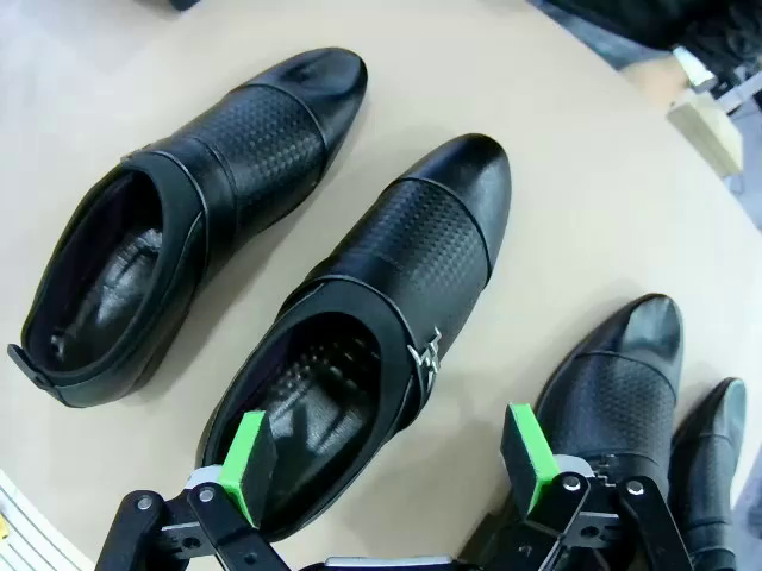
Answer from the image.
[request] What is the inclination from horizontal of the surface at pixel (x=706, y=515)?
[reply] 59°
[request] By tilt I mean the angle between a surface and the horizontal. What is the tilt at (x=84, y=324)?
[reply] 10°
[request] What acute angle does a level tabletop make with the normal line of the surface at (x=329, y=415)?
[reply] 89°
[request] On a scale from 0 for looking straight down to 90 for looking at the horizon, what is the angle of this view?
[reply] 13°
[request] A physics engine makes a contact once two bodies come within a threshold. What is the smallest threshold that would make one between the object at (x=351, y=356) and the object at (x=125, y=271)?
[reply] 3.8 cm
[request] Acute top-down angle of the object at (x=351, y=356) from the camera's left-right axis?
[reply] 54°
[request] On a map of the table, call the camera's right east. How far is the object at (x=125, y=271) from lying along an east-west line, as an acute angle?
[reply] 53°
